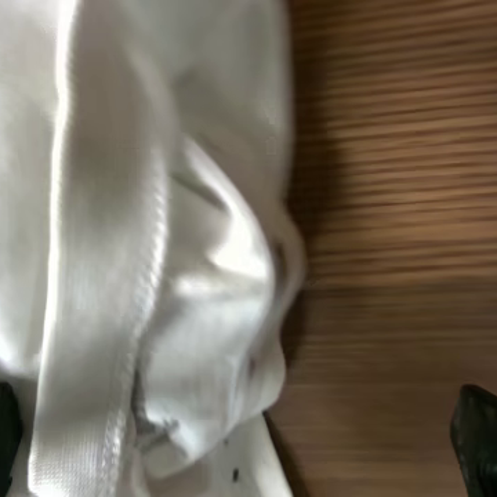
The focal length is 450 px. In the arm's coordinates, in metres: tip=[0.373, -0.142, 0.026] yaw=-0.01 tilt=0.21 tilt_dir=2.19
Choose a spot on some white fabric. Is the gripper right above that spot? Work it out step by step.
White fabric: at (55, 225)
Going straight down, the gripper lands at: (237, 396)
Offset right in the image ~ -0.031 m
Offset up in the image ~ 0.040 m
Image right, in the arm's axes = (cos(yaw), sin(yaw)) = (cos(-0.01), sin(-0.01)) = (1.000, -0.010)
Image up, in the arm's axes = (-sin(yaw), cos(yaw)) = (0.010, 1.000)
Move = offset right * image right + offset up * image up = -0.031 * (1.000, -0.010) + 0.040 * (0.010, 1.000) = (-0.031, 0.040) m
New position = tip + move = (0.373, -0.142) + (-0.031, 0.040) = (0.342, -0.102) m
Distance to move = sqrt((-0.031)**2 + 0.040**2) = 0.051 m
Lined up (within 0.02 m)? 0.051 >= 0.02, so no
